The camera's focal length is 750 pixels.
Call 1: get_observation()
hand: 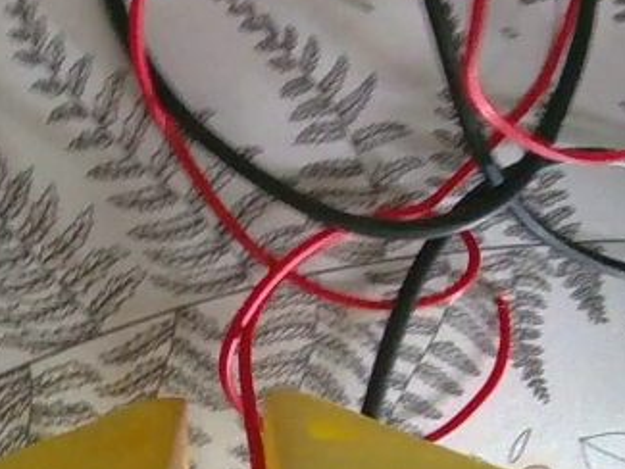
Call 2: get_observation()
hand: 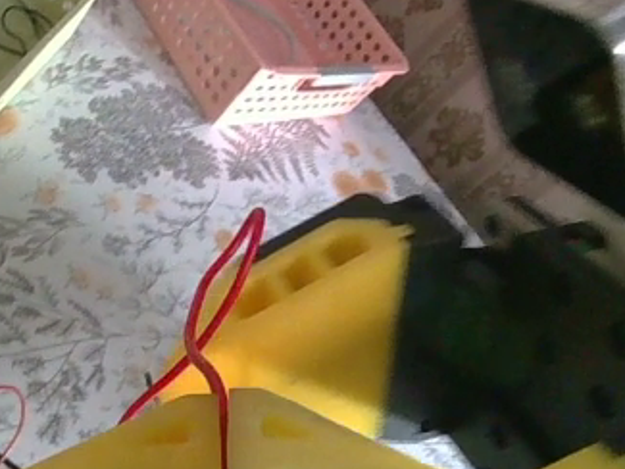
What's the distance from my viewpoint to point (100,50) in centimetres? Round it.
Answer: 59 centimeters.
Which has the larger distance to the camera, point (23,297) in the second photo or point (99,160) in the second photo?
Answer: Point (99,160) in the second photo.
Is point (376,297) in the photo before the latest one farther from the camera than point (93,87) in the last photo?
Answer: No.
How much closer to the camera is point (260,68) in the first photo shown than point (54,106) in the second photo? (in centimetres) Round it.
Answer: 40 centimeters.
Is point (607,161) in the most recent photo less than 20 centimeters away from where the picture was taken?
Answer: Yes.
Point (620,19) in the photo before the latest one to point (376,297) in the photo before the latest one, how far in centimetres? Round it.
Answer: 8 centimeters.
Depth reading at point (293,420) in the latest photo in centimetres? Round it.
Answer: 9 centimeters.
